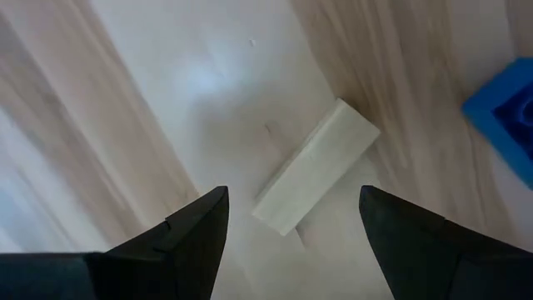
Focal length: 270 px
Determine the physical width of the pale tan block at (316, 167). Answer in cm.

Best guess: 2.7 cm.

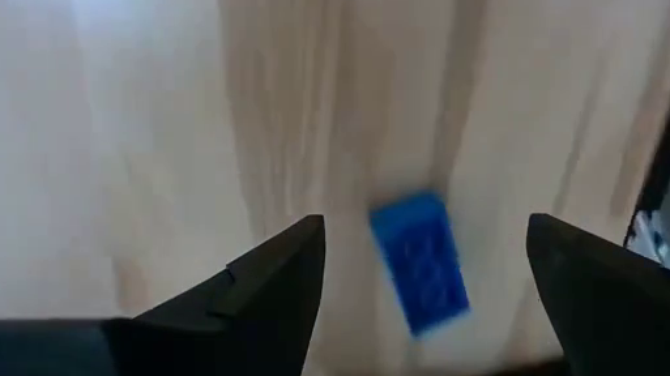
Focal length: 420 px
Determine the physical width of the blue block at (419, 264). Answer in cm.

Best guess: 3.4 cm.

